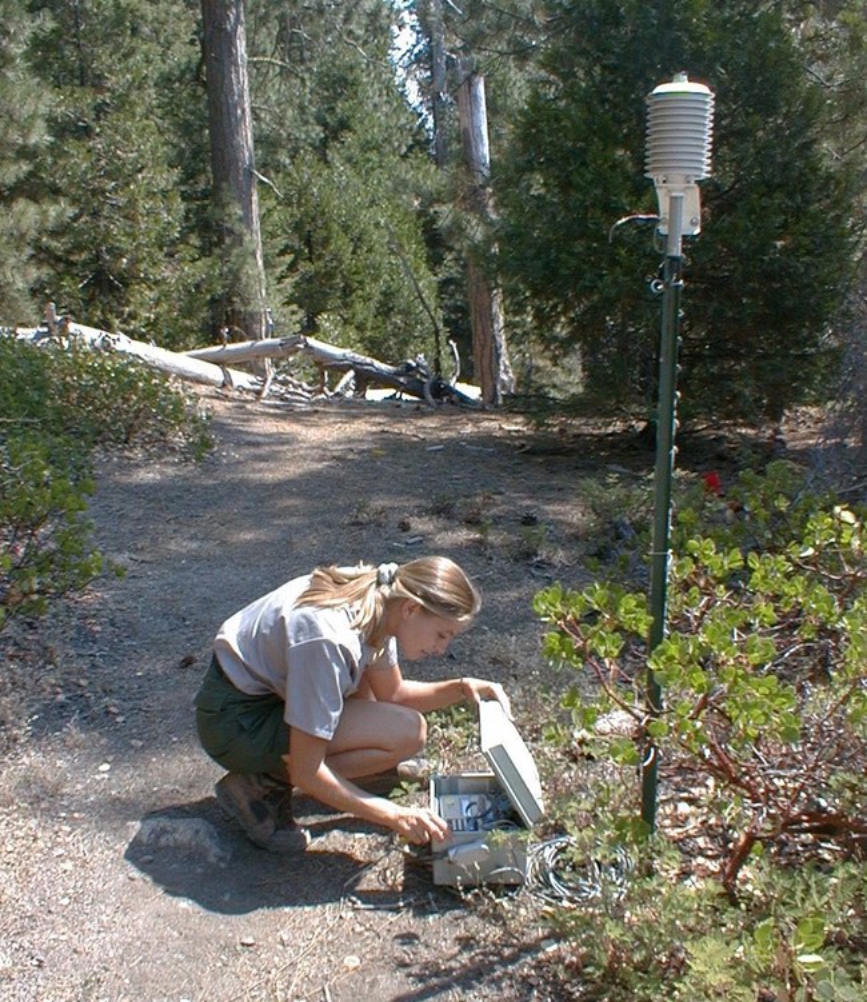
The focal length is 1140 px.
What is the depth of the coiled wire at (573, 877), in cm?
281.1
